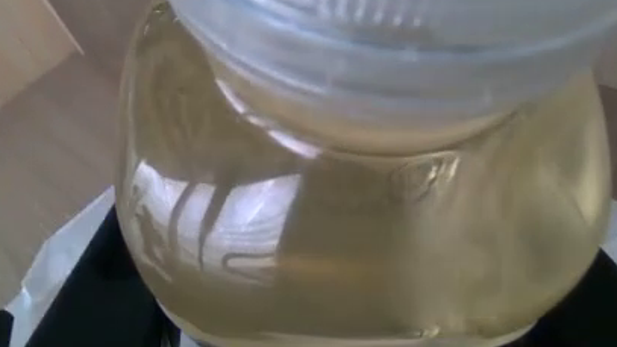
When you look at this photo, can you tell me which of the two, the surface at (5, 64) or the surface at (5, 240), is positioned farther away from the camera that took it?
The surface at (5, 64)
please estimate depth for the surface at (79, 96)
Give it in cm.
Roughly 45.3 centimeters
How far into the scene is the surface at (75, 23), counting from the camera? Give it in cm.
Roughly 47.5 centimeters
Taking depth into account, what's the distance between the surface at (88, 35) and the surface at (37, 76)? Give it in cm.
Roughly 7.0 centimeters
